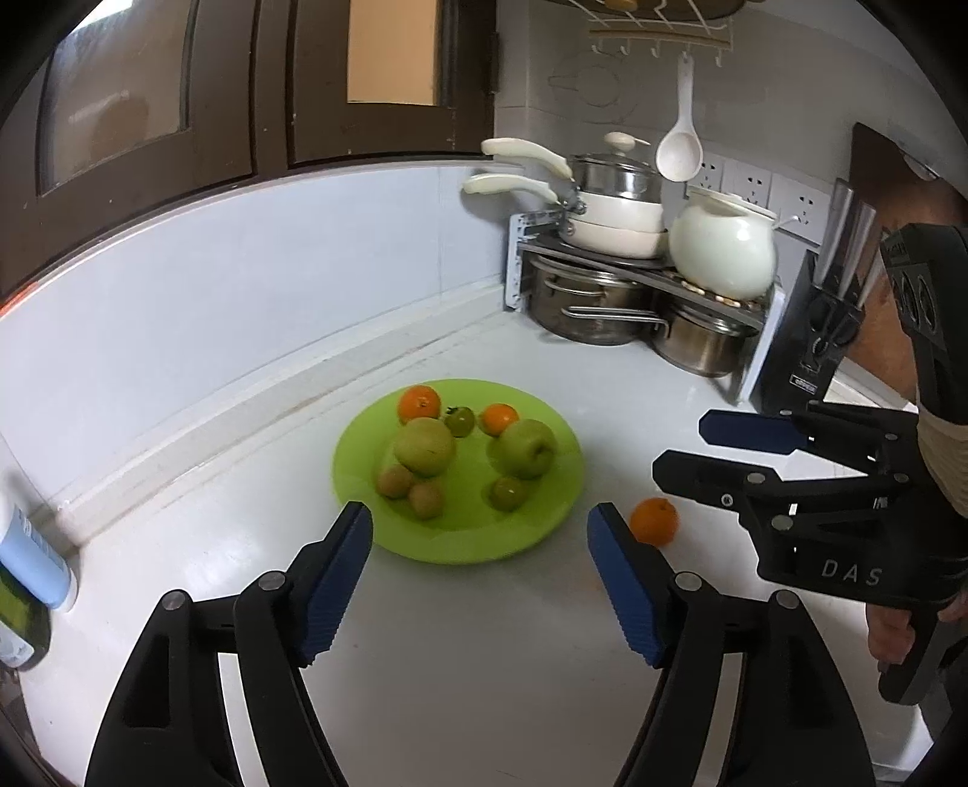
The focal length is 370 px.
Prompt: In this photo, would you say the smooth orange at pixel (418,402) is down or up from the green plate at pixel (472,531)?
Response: Up

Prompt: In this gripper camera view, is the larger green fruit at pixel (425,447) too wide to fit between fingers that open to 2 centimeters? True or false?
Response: True

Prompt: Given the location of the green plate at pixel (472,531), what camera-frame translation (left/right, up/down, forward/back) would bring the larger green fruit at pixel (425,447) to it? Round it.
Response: Right by 4 centimeters; down by 6 centimeters; back by 3 centimeters

